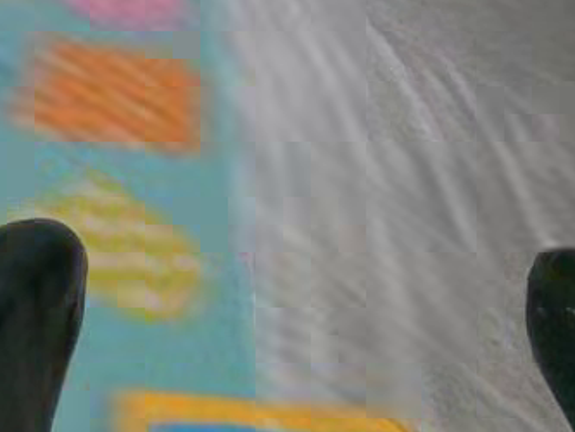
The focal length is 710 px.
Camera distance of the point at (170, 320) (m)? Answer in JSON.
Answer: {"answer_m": 0.364}
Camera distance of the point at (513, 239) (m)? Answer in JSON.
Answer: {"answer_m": 0.518}
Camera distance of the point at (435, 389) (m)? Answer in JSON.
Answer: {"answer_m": 0.391}
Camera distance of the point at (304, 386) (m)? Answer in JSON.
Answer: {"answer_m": 0.360}
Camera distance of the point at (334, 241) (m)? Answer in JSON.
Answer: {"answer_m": 0.454}
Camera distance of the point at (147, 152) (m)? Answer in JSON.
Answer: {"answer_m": 0.458}
